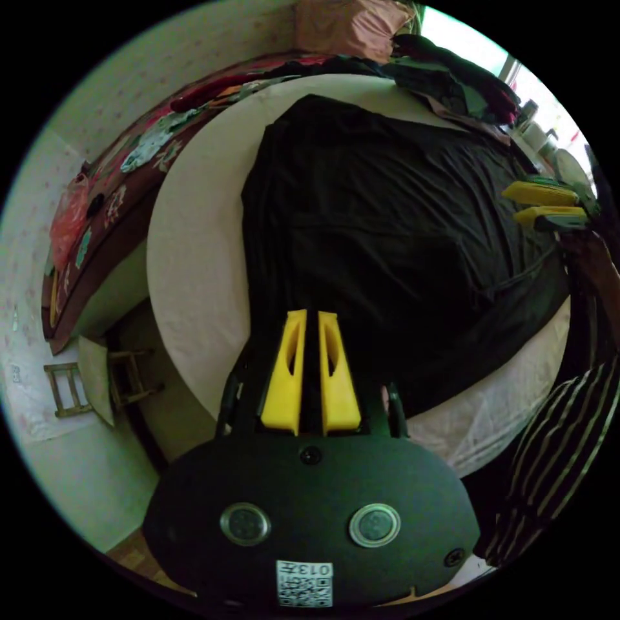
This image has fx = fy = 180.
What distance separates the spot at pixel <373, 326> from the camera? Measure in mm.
186 millimetres
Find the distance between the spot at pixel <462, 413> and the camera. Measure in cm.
18 centimetres
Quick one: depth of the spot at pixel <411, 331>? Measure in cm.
18 centimetres
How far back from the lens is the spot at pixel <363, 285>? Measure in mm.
192 millimetres
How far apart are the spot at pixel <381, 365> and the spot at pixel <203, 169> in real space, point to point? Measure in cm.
42 centimetres
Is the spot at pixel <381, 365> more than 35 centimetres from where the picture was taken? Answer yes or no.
no
